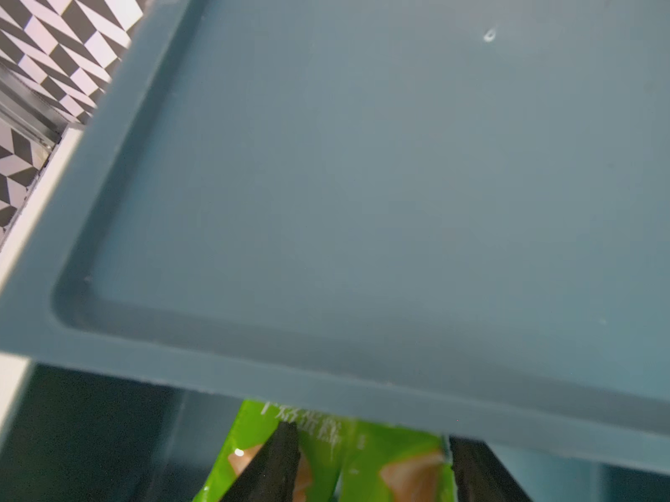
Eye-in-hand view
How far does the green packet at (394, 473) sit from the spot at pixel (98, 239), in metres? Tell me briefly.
About 0.096 m apart.
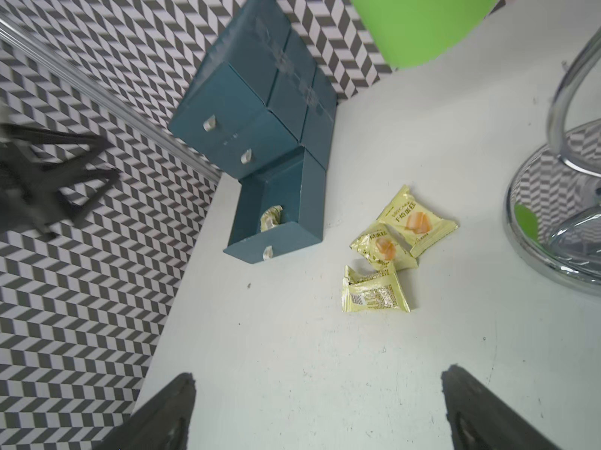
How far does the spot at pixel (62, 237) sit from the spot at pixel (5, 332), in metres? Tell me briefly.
About 0.202 m apart.
